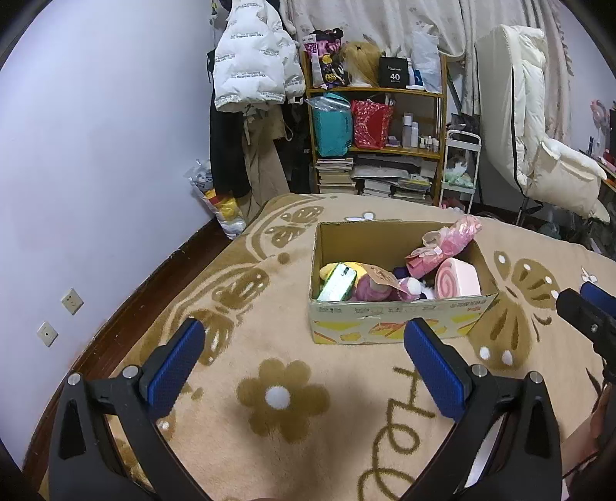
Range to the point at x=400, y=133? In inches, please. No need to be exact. I'd estimate 44 in.
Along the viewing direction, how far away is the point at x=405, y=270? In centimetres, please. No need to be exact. Roughly 36 cm.
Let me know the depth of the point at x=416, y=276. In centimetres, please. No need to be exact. About 33 cm.
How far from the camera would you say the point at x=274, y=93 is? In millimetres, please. The camera is 782 mm from the point at x=274, y=93.
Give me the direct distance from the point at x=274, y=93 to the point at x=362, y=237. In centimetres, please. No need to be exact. Straight line: 76 cm.
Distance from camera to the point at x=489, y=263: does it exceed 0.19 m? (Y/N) Y
